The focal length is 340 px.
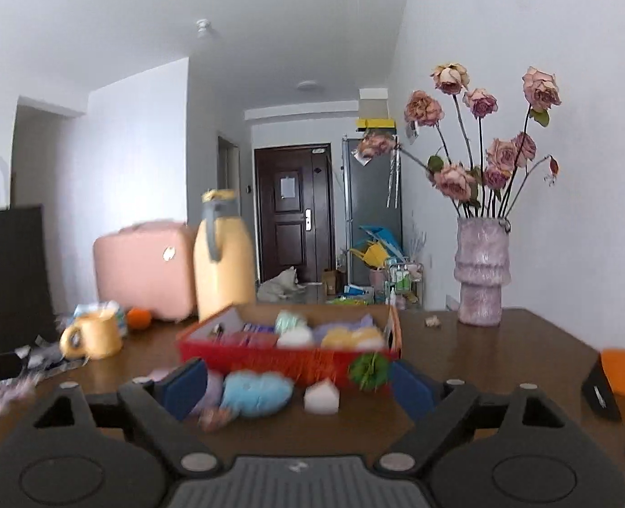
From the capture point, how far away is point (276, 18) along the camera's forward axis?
2.29m

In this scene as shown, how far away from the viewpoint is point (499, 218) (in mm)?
646

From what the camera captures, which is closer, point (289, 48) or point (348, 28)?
point (348, 28)

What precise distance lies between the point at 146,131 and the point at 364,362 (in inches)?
129.74

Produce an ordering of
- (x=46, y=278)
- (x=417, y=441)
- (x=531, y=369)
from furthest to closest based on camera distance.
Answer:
(x=46, y=278) > (x=531, y=369) > (x=417, y=441)

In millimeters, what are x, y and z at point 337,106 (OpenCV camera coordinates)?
(363, -2114, 4496)

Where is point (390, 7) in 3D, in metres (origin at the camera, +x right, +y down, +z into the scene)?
(0.615, -1.919, 2.047)

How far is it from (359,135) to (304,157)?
1837 mm

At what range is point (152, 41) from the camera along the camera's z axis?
2329mm

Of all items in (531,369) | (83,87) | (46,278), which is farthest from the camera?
(83,87)

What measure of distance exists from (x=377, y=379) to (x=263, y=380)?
5.92 inches

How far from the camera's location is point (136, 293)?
0.78 m

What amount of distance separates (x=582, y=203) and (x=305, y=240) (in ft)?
15.14

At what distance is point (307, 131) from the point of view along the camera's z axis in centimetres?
492.3

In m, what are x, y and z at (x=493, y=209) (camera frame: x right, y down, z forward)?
(0.387, -0.102, 0.647)

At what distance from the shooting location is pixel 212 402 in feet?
1.27

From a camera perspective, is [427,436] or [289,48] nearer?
[427,436]

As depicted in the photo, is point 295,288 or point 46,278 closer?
point 46,278

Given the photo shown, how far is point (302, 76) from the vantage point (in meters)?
3.57

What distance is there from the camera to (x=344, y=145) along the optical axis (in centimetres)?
323.4

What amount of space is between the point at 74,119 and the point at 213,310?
380.5cm

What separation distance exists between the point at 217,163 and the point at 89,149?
150.7 cm

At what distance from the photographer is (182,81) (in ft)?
9.26
